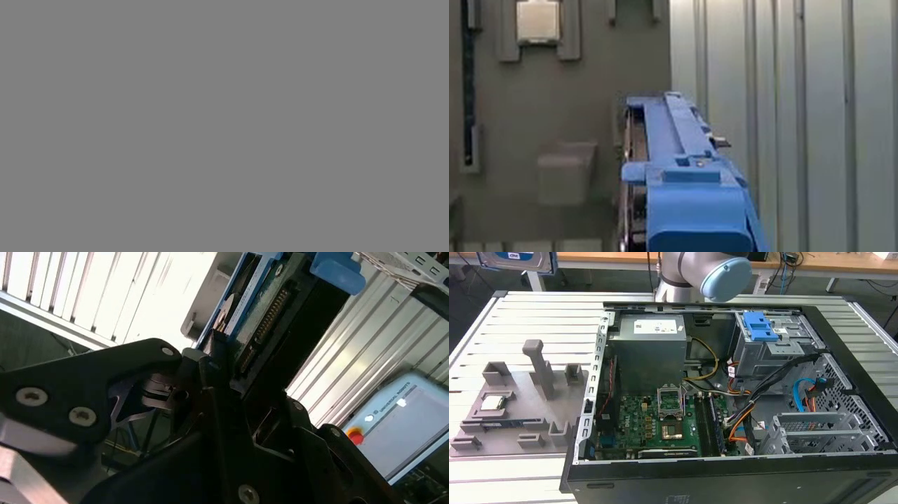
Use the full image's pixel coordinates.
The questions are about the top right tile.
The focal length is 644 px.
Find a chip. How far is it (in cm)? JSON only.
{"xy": [540, 20], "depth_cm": 49.7}
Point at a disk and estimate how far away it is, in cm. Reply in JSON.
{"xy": [694, 228], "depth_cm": 10.7}
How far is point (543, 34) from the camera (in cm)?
49.7
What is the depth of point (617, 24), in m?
0.510
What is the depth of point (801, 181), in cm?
52.1
